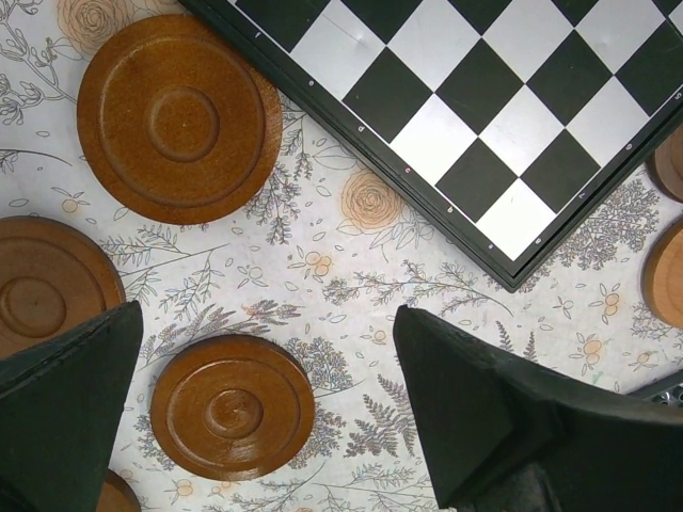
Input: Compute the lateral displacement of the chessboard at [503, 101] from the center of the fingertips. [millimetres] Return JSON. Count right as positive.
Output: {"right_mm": 126}
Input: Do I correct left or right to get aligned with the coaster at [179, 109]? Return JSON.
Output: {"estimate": "left"}
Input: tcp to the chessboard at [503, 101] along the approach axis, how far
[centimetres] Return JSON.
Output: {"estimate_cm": 14.3}
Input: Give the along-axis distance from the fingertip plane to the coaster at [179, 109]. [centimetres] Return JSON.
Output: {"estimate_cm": 14.1}
